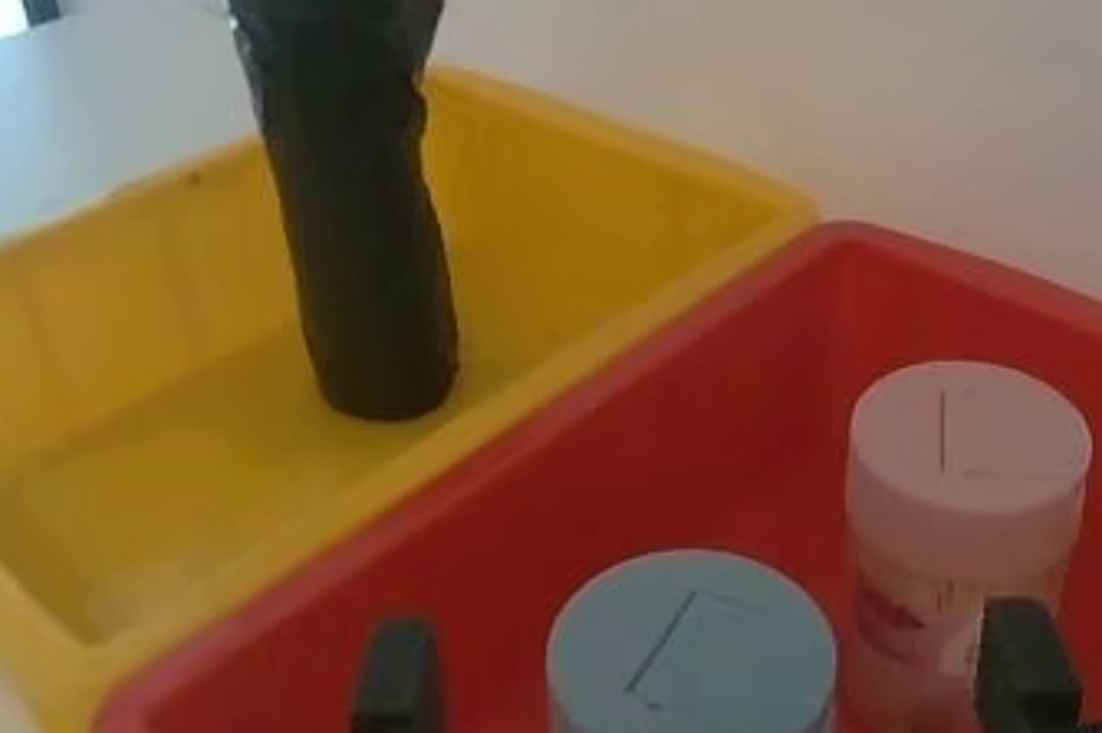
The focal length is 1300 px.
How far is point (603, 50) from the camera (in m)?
0.498
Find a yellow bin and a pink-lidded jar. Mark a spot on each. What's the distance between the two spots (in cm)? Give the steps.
Yellow bin: pixel (74, 438), depth ~ 39.5 cm
Pink-lidded jar: pixel (965, 468), depth ~ 26.0 cm
Difference in the image plane ~ 24.1 cm
Depth difference = 39.5 - 26.0 = 13.5 cm
Straight-line distance = sqrt(difference in the image plane**2 + depth difference**2) = sqrt(24.1**2 + 13.5**2) = 27.6 cm
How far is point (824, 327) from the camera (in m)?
0.367
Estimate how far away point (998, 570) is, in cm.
25.8
